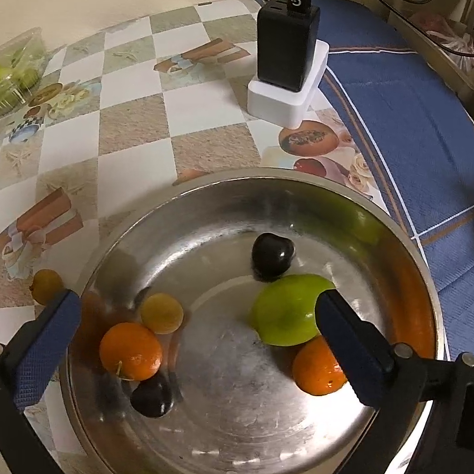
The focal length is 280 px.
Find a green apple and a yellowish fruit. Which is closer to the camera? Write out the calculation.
Green apple: at (284, 310), depth ≈ 13.1 cm
Yellowish fruit: at (160, 312), depth ≈ 15.4 cm
Comparison: 13.1 < 15.4
Answer: green apple
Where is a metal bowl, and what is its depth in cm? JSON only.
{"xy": [238, 424], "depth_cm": 13.5}
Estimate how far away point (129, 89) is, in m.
0.262
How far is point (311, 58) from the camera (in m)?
0.184
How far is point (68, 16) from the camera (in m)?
0.303
